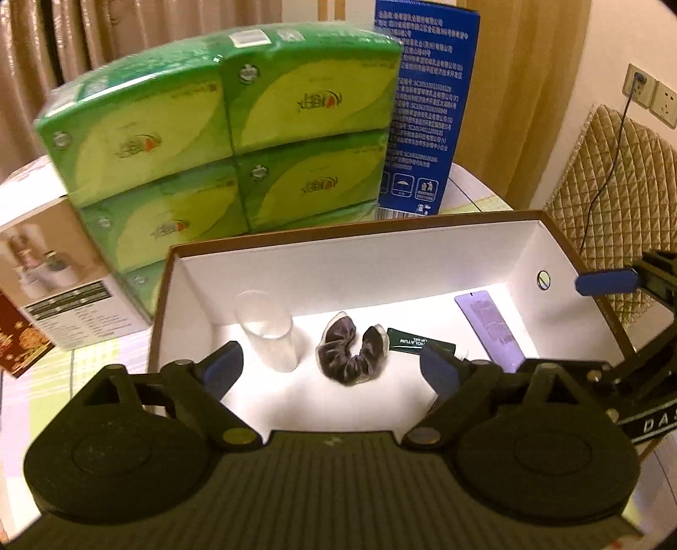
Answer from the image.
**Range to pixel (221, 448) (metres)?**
0.058

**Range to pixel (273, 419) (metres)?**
0.245

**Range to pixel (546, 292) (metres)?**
0.262

